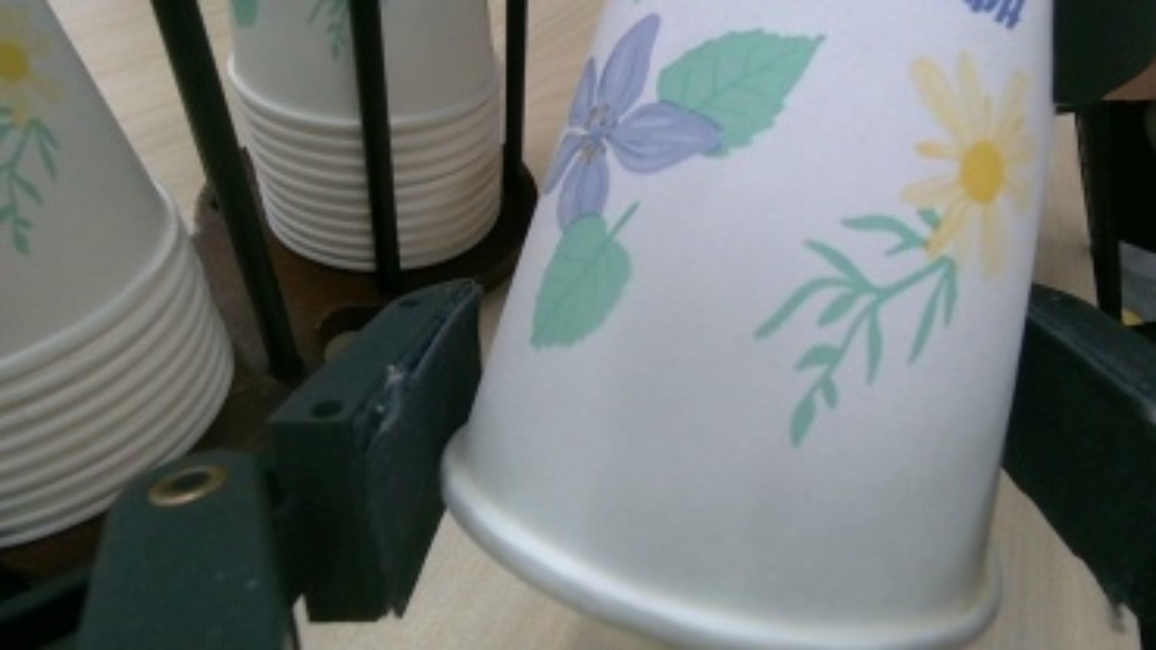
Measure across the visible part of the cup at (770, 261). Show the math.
Real span ~ 5.0 cm
Endpoints: (531, 232), (1025, 292)
Span in the image = sqrt((1025 - 531)**2 + (292 - 232)**2) = 498 px
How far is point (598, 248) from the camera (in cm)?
6.4
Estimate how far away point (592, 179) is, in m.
0.065
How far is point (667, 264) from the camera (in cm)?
6.0
